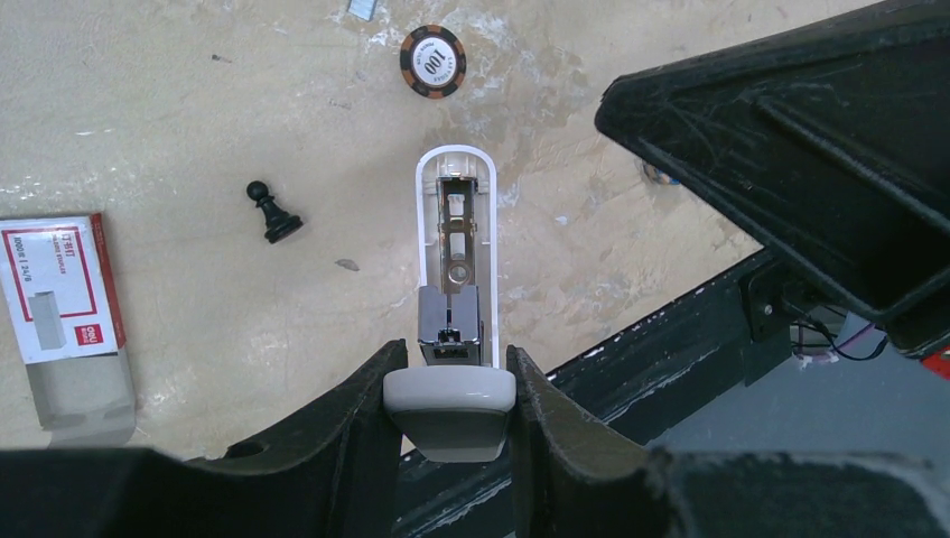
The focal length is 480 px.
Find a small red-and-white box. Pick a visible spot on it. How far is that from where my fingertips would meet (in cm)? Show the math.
Where the fingertips would meet: at (456, 352), depth: about 14.8 cm
Small red-and-white box: at (54, 257), depth: about 21.7 cm
Forward = object depth - fingertip depth = 21.7 - 14.8 = 6.9 cm
Right of the fingertips: about -18.8 cm
Down from the fingertips: about -3.2 cm
Total distance = sqrt(forward^2 + right^2 + down^2) = sqrt(6.9^2 + (-18.8)^2 + (-3.2)^2) = 20.3 cm
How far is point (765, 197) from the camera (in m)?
0.114
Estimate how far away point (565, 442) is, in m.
0.076
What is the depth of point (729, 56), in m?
0.105
